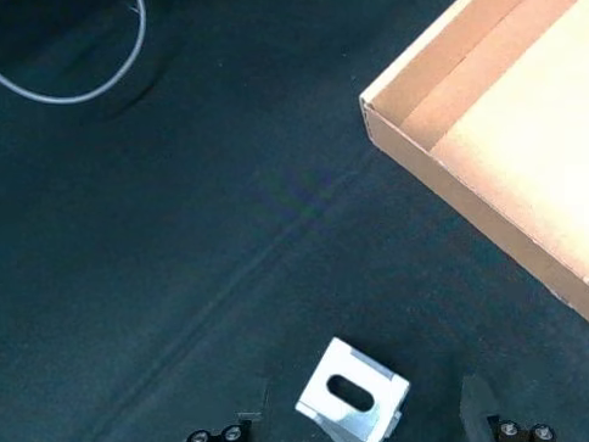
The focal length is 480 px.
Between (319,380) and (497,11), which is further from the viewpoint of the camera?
(497,11)

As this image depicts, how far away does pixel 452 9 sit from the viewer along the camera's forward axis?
21.1cm

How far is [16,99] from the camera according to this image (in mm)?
303

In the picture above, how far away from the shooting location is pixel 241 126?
10.35 inches

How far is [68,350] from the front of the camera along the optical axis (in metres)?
0.246

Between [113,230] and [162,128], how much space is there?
6.2 centimetres

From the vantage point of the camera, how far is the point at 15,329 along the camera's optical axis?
0.256 metres

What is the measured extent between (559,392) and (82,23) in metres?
0.335

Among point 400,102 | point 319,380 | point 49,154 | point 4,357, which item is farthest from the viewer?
point 49,154

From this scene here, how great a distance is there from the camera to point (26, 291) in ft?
0.857

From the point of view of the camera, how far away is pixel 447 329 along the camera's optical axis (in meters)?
0.208

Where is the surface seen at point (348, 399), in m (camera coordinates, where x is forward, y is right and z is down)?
(0.205, 0.024, 0.077)

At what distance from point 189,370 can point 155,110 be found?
14.5 centimetres

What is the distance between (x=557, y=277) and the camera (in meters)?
0.182

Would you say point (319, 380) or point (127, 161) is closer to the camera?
point (319, 380)

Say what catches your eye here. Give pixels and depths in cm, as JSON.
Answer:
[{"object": "small silver angle iron", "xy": [351, 397], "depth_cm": 20.5}]

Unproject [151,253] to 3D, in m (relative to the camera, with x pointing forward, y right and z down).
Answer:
(0.251, -0.073, 0.017)

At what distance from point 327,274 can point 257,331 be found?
0.140 feet
